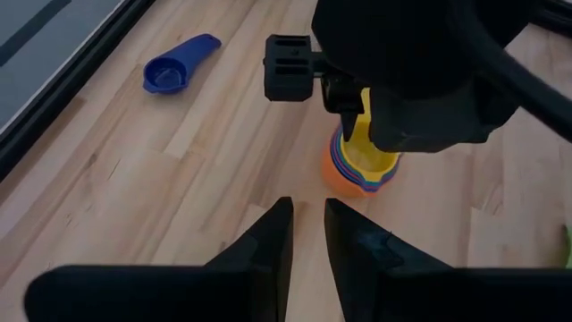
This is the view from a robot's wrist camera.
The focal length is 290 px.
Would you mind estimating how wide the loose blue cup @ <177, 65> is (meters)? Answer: 0.048
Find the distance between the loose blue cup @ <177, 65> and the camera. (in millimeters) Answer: 377
